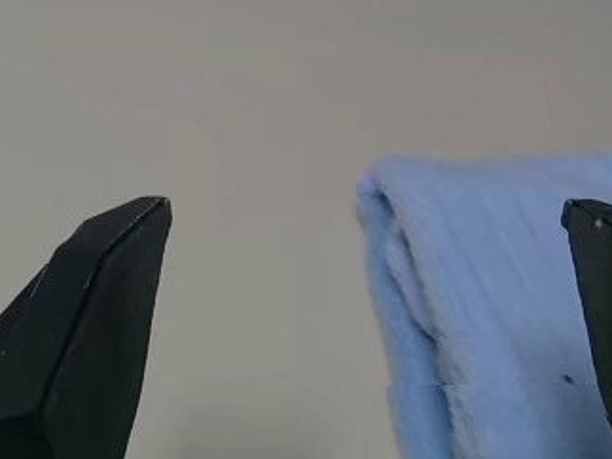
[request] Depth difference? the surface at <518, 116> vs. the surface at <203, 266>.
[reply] About 4.2 inches
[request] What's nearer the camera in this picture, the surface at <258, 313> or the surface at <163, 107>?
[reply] The surface at <258, 313>
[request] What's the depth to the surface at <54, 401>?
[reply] About 3.3 inches
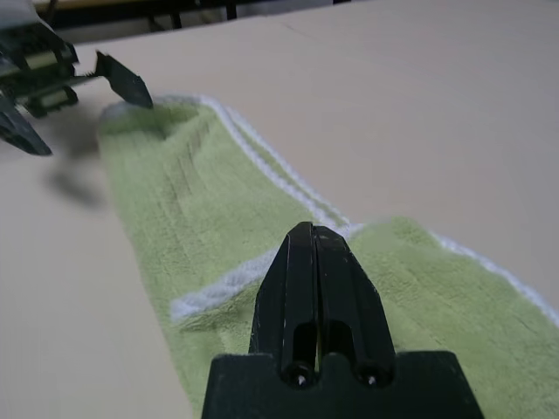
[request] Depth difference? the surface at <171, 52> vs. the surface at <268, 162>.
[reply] About 6.1 inches
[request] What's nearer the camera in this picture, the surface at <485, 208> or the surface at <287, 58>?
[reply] The surface at <485, 208>
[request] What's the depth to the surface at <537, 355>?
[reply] About 5.4 inches
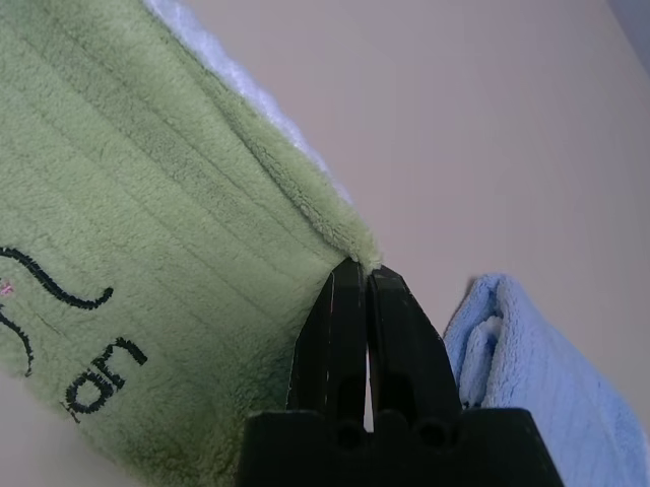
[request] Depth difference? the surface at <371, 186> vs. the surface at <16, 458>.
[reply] About 4.1 inches
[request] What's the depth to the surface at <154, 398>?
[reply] About 4.2 inches
